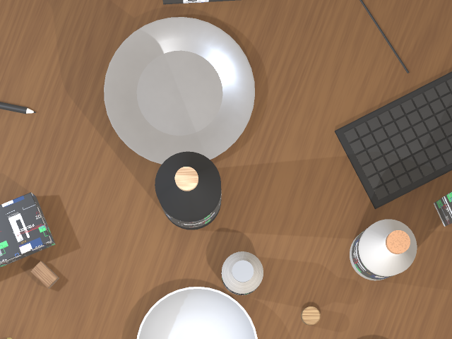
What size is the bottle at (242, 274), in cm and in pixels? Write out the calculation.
Actual span: about 6.0 cm
Edge pixels: (242, 251), (242, 294)
Span in the image = 294 - 251 = 43 px
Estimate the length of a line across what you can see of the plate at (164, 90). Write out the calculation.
Actual span: about 22.1 cm
Edge pixels: (104, 97), (253, 82)
Span in the image = sqrt((253 - 104)^2 + (97 - 82)^2) = 150 px
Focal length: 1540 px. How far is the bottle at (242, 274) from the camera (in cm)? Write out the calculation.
Depth = focal length * actual span / span in the image = 1540 * 6.0 / 43 = 214.9 cm
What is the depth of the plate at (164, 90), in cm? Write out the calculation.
Depth = focal length * actual span / span in the image = 1540 * 22.1 / 150 = 226.9 cm
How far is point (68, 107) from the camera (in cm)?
228.1
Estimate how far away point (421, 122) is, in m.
2.26
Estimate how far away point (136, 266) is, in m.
2.25
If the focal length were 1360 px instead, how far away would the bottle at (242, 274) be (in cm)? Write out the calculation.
Depth = focal length * actual span / span in the image = 1360 * 6.0 / 43 = 189.8 cm
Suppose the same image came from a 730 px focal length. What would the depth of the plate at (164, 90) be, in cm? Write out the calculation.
Depth = focal length * actual span / span in the image = 730 * 22.1 / 150 = 107.6 cm
